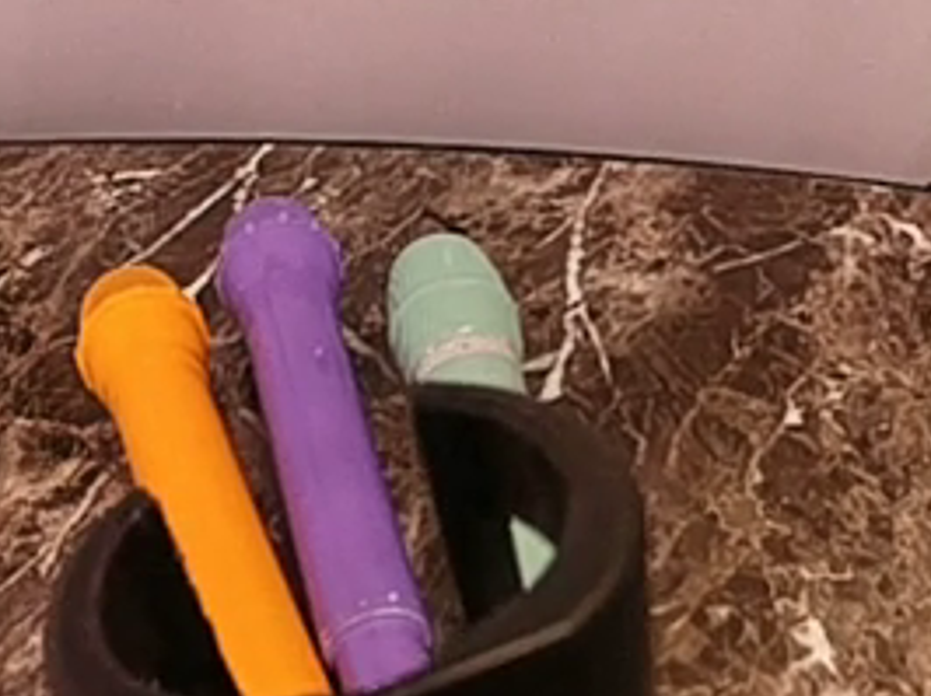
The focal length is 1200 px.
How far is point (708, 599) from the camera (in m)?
0.349
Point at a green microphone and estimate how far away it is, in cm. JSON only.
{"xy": [453, 320], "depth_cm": 38.1}
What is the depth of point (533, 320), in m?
0.445
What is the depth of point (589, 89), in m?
0.583
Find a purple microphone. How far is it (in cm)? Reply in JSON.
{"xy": [281, 260], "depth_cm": 41.1}
